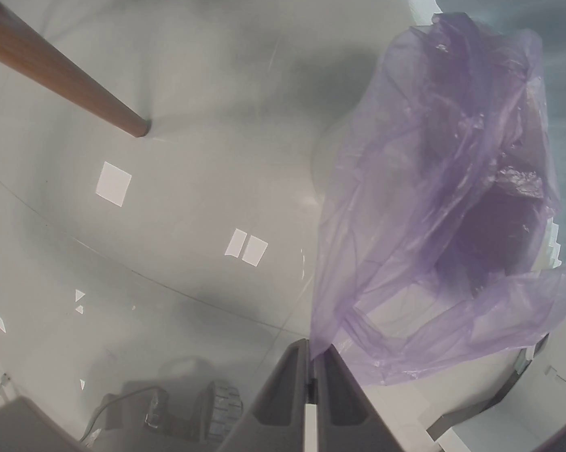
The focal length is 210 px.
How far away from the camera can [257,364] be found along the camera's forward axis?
0.40 metres

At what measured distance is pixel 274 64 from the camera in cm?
28.0

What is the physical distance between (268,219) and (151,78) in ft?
0.96

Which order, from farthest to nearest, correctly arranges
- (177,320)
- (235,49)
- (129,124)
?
(177,320) → (235,49) → (129,124)

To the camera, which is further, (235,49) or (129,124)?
(235,49)

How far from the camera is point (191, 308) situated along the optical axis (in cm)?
35.0

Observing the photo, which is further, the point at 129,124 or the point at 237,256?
the point at 237,256

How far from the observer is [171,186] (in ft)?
0.98

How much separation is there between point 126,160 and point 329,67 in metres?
0.35

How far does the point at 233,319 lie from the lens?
0.37 metres

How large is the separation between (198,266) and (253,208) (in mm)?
134

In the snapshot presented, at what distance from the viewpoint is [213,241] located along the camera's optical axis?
0.33 m

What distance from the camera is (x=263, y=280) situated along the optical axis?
0.36m

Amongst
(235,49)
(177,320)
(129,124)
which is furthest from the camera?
(177,320)

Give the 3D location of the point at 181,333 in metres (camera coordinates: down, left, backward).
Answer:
(0.201, 0.197, -0.353)

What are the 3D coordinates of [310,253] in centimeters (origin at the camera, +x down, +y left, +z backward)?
(4.8, -4.8, -36.6)

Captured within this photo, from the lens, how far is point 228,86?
0.28 meters

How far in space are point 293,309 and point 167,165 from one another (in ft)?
1.09

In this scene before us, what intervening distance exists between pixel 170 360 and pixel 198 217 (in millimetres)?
308

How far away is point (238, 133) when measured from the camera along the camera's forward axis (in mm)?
297

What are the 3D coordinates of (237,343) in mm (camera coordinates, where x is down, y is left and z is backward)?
(235, 95, -382)

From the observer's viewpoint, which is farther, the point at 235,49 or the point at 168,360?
the point at 168,360

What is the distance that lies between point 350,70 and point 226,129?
0.756 ft
